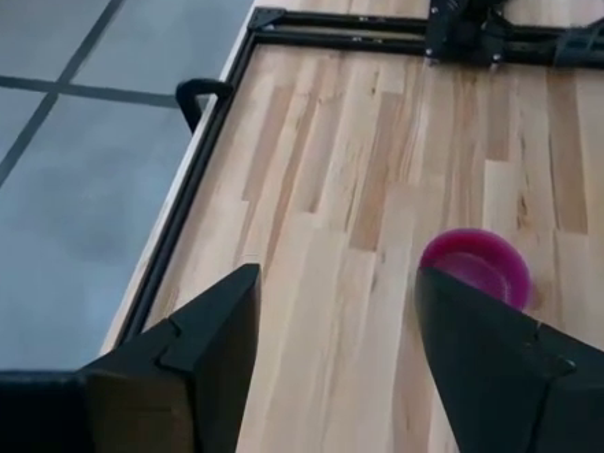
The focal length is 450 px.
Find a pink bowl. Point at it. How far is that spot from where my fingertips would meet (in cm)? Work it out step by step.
Where the fingertips would meet: pixel (346, 287), depth: about 11.0 cm
Pink bowl: pixel (469, 253), depth: about 54.7 cm
Forward = object depth - fingertip depth = 54.7 - 11.0 = 43.7 cm
Right of the fingertips: about 19.2 cm
Down from the fingertips: about 3.5 cm
Distance = sqrt(forward^2 + right^2 + down^2) = sqrt(43.7^2 + 19.2^2 + 3.5^2) = 47.9 cm
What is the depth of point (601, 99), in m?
0.70
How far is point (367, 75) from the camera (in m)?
0.77
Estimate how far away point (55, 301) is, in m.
1.59
